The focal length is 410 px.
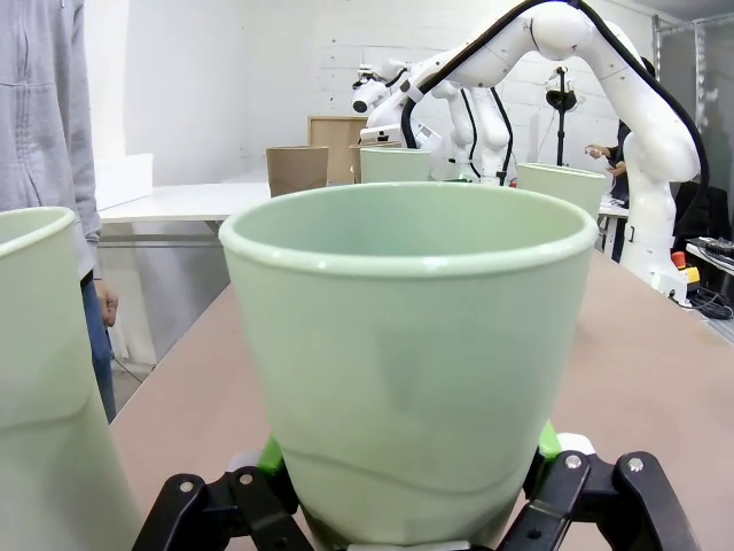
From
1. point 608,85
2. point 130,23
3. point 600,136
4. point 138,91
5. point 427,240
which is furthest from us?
point 600,136

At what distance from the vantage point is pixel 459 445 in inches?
2.79

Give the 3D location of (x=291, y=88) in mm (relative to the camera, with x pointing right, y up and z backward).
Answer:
(-710, 1761, -3159)

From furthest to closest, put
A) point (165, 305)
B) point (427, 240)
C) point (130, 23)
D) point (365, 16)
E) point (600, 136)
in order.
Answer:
point (600, 136) → point (365, 16) → point (165, 305) → point (130, 23) → point (427, 240)

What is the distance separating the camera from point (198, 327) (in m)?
0.377

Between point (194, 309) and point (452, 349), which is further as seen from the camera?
point (194, 309)

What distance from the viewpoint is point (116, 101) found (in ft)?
4.614

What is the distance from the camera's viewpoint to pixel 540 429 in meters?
0.086

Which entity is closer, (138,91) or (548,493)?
(548,493)

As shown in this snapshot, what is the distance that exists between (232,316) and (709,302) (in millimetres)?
1046

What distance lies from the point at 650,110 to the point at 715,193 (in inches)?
107.83

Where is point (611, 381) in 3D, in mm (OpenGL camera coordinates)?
(199, -71, -307)

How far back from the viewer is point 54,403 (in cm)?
9.0

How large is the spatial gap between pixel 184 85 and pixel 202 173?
0.588m

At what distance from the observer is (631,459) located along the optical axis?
87mm

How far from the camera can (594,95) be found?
3.114 metres

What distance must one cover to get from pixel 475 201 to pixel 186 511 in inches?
4.37

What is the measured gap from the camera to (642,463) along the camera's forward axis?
0.084 meters

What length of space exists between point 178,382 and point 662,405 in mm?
382

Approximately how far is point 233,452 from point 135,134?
185.9 cm

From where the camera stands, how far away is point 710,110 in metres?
2.731

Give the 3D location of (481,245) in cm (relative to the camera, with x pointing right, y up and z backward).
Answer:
(3.0, 1.5, -11.5)

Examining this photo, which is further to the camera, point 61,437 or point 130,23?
point 130,23
